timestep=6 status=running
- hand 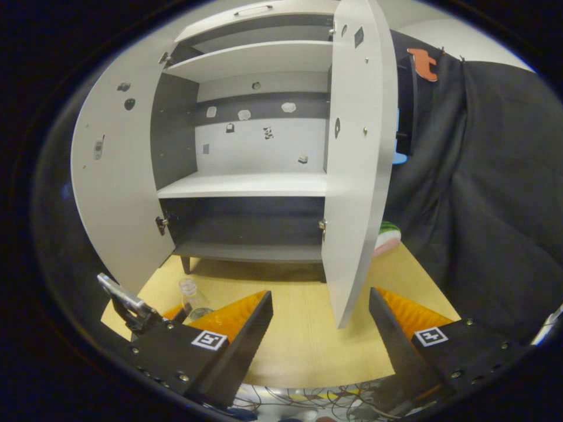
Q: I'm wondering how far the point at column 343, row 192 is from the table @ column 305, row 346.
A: 419 millimetres
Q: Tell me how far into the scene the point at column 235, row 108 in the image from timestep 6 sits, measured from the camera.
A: 573 millimetres
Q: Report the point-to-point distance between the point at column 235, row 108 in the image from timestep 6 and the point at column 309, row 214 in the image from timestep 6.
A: 542 millimetres
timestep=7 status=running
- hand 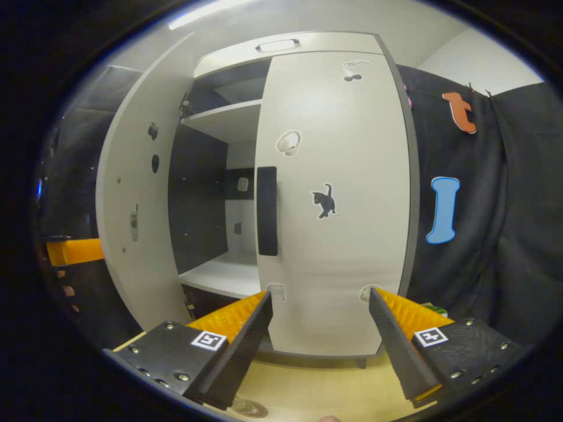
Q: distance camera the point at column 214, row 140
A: 558 millimetres
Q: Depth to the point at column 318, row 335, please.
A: 289 millimetres
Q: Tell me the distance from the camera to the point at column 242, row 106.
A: 361 millimetres
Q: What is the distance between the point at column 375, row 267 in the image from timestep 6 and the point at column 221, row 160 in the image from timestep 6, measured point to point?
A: 720 millimetres
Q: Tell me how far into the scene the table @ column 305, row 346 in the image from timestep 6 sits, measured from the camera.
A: 345 millimetres
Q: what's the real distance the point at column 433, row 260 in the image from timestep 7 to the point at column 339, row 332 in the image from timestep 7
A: 547 millimetres
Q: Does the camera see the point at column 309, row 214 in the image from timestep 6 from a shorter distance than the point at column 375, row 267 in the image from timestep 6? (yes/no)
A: no
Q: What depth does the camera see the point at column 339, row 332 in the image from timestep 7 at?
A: 277 millimetres
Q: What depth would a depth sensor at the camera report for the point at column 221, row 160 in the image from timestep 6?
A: 659 millimetres
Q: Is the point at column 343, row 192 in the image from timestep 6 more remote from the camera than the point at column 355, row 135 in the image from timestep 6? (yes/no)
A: yes
